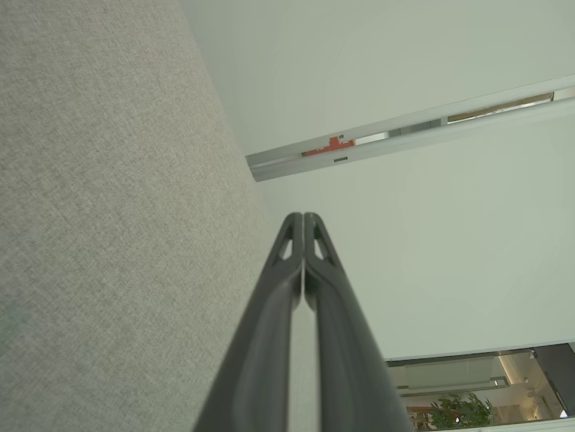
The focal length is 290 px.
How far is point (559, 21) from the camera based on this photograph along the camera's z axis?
20.63 inches

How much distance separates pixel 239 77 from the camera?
0.67 m

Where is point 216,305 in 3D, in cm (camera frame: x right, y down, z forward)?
(-6.5, 8.3, 27.4)

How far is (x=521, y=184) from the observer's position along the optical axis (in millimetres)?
724

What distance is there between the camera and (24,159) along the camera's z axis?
142 millimetres

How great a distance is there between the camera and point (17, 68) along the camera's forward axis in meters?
0.14

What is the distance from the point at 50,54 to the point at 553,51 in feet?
2.72

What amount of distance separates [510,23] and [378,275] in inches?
28.27

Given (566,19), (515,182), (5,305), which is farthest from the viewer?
(515,182)

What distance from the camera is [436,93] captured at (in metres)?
0.63

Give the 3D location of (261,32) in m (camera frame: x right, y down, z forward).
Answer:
(-0.055, -0.394, 0.608)

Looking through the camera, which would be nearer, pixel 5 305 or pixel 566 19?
pixel 5 305

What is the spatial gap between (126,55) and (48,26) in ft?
0.20

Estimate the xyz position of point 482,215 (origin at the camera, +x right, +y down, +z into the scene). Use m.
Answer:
(0.536, -0.003, 0.782)

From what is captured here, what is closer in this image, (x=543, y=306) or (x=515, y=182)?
(x=515, y=182)

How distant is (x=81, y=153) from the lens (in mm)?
172

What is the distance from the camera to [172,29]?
0.972ft

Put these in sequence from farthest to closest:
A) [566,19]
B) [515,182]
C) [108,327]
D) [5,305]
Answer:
[515,182], [566,19], [108,327], [5,305]

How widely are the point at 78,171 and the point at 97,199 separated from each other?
0.02 m

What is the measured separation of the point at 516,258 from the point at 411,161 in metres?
0.48

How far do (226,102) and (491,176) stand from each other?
2.264ft

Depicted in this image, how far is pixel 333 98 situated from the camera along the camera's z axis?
666 mm
